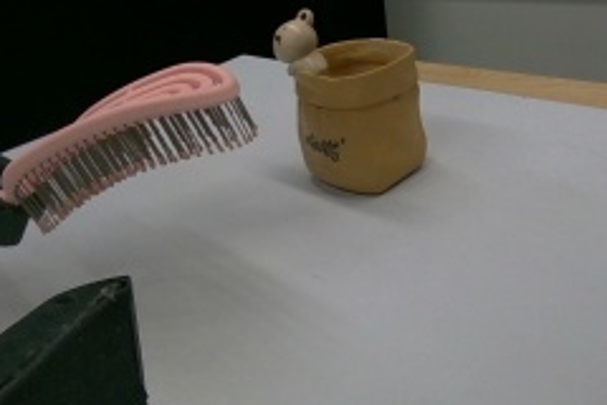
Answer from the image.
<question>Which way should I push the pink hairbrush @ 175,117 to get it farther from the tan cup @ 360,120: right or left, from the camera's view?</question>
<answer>Left.</answer>
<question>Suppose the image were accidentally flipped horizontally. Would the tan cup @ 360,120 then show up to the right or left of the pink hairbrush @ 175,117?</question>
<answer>Left.</answer>
